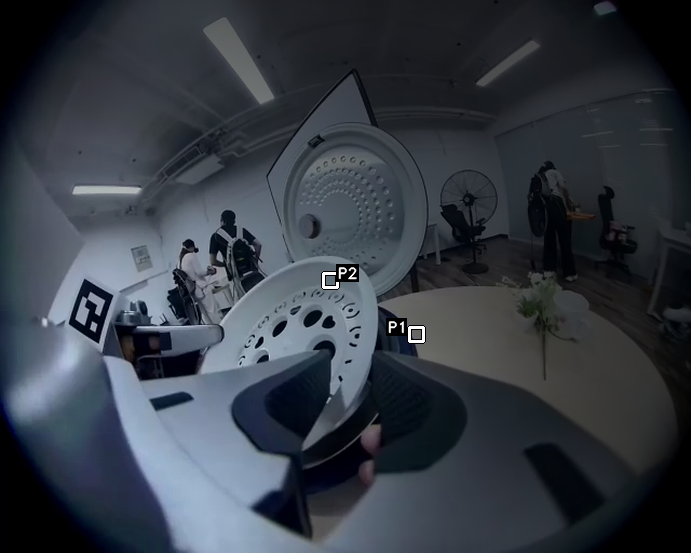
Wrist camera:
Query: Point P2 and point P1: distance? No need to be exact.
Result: 38 cm
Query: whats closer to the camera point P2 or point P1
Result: point P2
